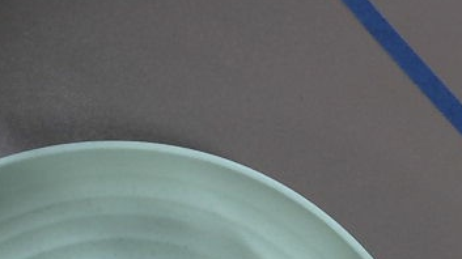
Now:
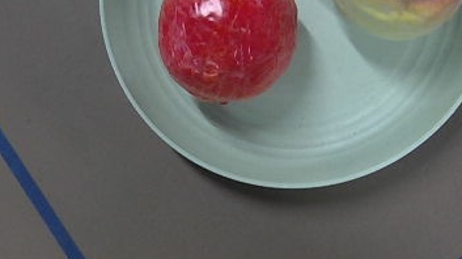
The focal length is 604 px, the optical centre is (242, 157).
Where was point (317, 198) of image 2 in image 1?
out of view
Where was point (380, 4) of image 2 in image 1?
out of view
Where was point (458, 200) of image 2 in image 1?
out of view
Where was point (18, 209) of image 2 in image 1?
out of view
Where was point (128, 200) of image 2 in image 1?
out of view
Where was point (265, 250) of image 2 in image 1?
out of view
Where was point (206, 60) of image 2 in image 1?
out of view
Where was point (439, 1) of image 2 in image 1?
out of view
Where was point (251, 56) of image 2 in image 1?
out of view
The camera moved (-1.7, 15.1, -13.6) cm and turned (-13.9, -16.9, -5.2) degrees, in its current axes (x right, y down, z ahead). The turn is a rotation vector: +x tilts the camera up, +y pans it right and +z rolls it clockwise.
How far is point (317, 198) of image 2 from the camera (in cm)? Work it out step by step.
In image 1: out of view, so can't triangulate
Estimated depth: about 37.5 cm
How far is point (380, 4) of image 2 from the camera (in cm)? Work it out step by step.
In image 1: out of view, so can't triangulate
Estimated depth: about 30.0 cm
